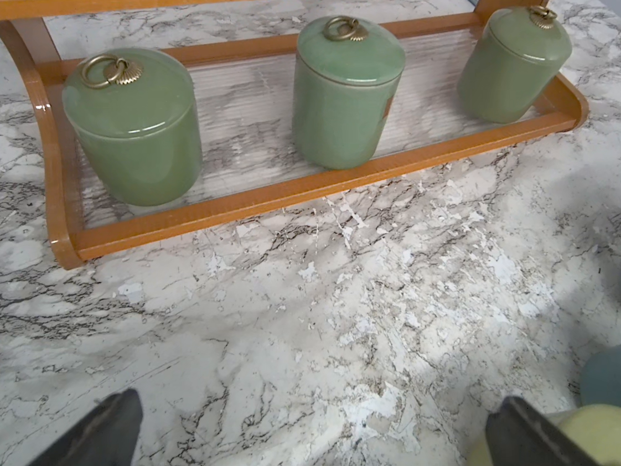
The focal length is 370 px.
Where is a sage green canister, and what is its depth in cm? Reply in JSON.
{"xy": [522, 52], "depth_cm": 31.5}
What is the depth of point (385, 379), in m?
0.255
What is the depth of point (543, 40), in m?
0.318
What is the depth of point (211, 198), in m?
0.301
